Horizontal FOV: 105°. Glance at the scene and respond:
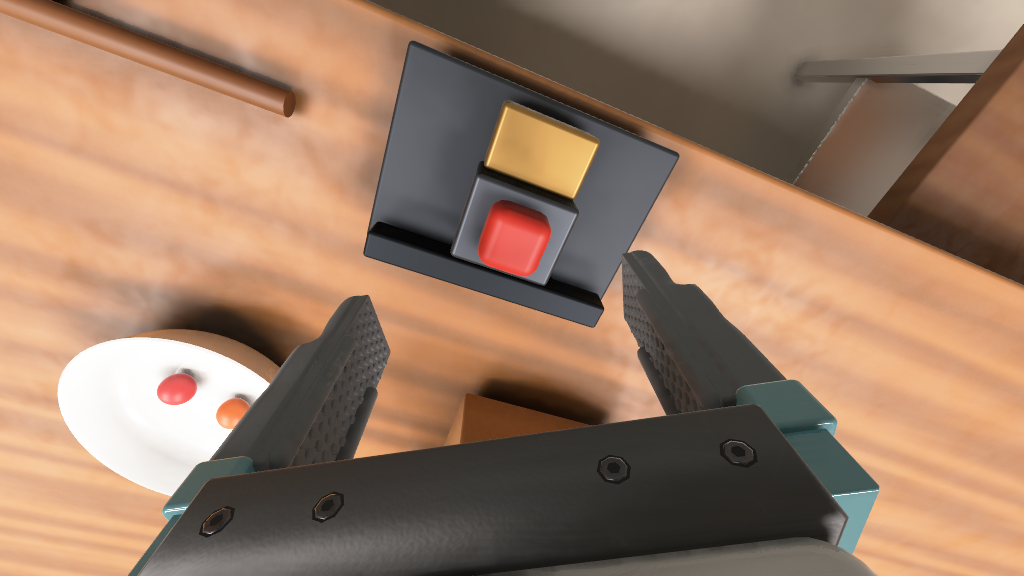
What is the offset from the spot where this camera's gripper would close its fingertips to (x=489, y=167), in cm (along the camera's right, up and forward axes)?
(-0.7, 7.2, 5.9)

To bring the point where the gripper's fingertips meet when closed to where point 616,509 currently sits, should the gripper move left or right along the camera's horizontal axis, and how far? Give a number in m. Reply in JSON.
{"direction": "right", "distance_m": 0.019}

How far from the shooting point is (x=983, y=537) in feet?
1.64

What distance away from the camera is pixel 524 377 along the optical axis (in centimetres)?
35.9

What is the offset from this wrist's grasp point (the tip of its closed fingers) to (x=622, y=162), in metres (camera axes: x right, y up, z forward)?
(0.073, 0.084, 0.088)

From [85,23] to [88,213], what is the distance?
130mm

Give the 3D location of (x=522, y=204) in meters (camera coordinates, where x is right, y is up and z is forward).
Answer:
(0.006, 0.045, 0.210)

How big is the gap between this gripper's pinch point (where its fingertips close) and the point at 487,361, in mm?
206

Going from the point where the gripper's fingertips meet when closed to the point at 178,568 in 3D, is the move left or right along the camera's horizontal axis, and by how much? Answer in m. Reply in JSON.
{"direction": "left", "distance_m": 0.042}

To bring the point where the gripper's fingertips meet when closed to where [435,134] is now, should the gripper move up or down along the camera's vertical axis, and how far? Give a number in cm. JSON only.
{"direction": "up", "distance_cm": 9.7}

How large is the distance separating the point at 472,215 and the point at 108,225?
27.9cm

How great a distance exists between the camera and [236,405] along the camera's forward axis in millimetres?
340

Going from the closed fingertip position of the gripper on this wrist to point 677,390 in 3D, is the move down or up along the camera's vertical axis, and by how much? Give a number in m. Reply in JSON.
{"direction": "down", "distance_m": 0.020}

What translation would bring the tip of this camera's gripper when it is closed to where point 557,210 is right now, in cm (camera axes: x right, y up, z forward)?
(2.9, 4.8, 5.9)

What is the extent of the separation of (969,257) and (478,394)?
815 mm

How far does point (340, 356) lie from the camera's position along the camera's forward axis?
11.7 cm

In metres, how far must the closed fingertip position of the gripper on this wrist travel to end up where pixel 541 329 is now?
0.19

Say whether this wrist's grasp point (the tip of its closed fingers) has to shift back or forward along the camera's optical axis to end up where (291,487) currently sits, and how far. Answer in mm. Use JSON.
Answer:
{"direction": "back", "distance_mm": 89}

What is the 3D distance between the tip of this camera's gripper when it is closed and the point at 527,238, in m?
0.06

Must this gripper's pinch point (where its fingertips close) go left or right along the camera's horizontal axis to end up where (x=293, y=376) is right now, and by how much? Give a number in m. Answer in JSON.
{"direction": "left", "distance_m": 0.055}
